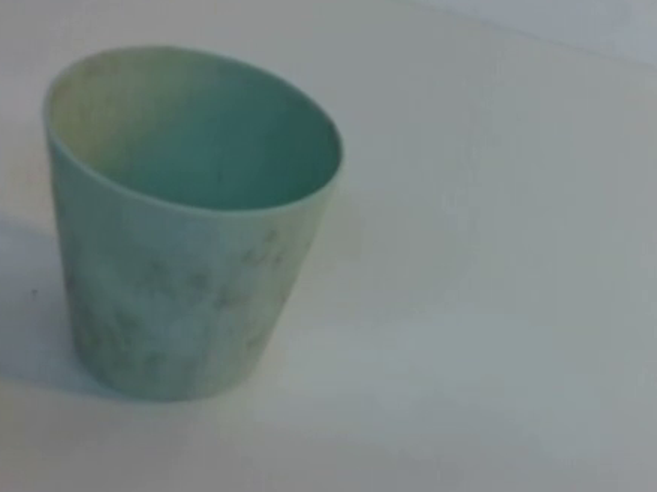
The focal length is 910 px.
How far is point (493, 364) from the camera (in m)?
0.35
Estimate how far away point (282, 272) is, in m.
0.26
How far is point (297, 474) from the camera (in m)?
0.28
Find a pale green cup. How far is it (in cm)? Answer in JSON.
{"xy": [180, 219], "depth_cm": 22.3}
